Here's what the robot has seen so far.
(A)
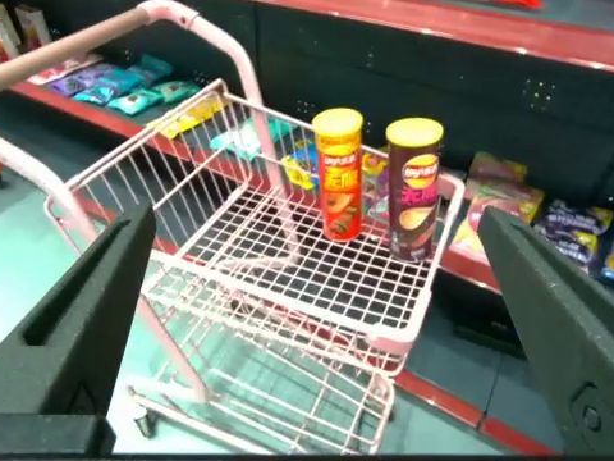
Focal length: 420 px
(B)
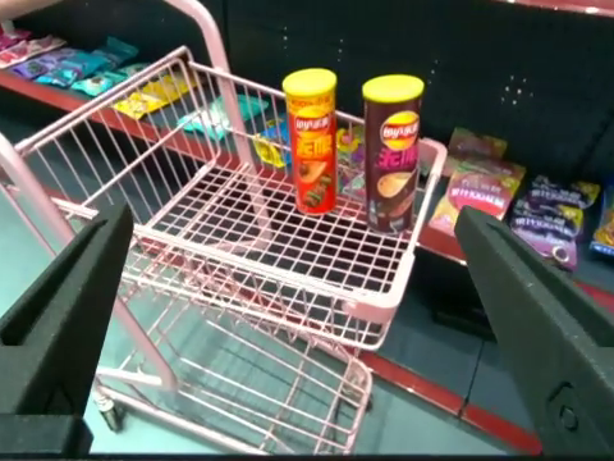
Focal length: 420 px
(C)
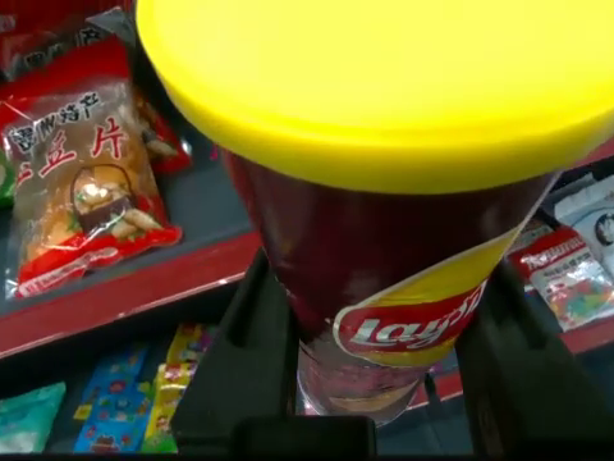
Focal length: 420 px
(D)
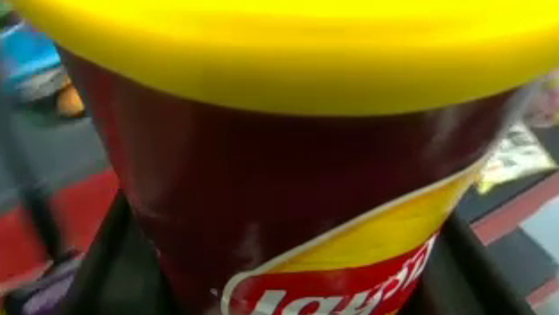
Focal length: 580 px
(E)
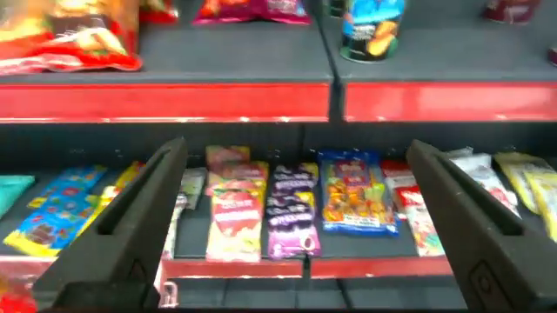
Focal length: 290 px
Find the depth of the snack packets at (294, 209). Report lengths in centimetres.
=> 65.8
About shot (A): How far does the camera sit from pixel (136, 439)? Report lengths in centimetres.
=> 103.0
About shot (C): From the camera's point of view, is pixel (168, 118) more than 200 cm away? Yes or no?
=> no
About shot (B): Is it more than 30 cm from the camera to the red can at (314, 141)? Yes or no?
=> yes
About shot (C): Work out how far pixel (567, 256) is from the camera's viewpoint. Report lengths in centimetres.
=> 69.6
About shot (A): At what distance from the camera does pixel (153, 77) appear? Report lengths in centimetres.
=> 130.1
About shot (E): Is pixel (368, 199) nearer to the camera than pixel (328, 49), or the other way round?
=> pixel (328, 49)
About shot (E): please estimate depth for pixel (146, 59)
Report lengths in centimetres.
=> 32.6
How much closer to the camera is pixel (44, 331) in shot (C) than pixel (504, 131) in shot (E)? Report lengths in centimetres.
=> 31.0
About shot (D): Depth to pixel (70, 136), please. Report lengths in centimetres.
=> 31.8
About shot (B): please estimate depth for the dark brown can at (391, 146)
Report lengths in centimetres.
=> 52.4
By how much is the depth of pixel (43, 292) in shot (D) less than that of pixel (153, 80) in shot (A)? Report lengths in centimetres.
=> 62.4
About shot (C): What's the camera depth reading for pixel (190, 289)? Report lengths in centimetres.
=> 42.1
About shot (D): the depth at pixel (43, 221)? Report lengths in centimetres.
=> 29.9
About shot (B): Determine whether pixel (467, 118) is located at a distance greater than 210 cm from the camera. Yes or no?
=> no
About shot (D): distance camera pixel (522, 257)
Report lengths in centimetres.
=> 126.6
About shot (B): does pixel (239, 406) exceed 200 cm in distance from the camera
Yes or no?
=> no
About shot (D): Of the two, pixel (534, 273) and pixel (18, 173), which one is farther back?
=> pixel (534, 273)
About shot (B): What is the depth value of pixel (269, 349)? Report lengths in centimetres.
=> 113.4
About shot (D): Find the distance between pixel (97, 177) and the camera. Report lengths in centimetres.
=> 30.4
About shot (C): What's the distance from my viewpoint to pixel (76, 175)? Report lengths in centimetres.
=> 44.5
